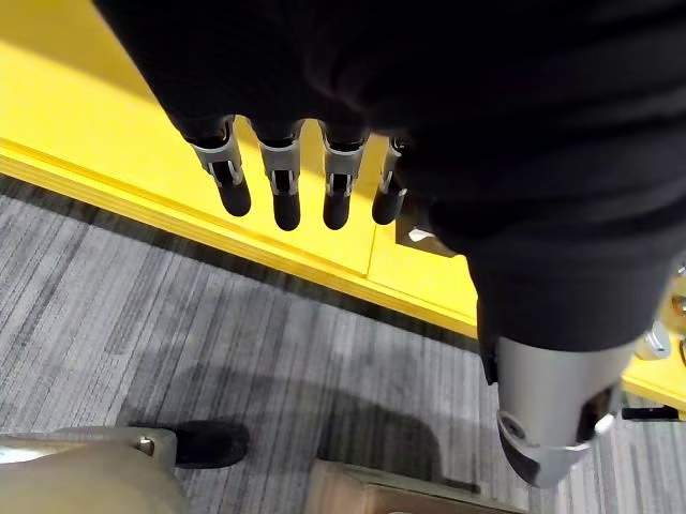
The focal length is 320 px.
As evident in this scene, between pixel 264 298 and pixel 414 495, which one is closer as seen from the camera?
pixel 414 495

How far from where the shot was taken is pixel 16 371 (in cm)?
45.2

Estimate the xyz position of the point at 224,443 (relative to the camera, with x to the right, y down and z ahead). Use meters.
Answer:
(-0.198, 0.278, 0.513)

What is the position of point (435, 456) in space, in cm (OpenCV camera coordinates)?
(16.4, 36.2, 62.1)

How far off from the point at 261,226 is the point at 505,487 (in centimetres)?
70.4

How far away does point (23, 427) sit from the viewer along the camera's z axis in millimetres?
435

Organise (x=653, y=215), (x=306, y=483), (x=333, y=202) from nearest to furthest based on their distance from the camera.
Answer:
(x=653, y=215) → (x=333, y=202) → (x=306, y=483)

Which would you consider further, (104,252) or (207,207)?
(104,252)

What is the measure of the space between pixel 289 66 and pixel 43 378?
61.1 centimetres

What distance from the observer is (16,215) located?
0.511 meters

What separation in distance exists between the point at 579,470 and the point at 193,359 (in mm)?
885

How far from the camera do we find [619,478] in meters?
0.791

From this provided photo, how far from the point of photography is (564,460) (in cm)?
11.6

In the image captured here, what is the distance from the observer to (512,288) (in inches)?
2.65

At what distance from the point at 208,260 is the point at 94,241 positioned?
17.6 centimetres

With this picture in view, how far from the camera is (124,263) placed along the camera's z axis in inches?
21.48

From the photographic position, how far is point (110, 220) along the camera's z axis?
1.840 feet

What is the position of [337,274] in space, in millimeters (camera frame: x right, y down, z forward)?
(-18, 10, 445)

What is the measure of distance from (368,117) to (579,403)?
94 millimetres

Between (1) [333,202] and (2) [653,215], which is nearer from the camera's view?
(2) [653,215]

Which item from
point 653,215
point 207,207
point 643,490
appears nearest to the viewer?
point 653,215

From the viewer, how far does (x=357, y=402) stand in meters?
0.604

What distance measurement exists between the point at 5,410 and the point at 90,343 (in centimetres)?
12.4
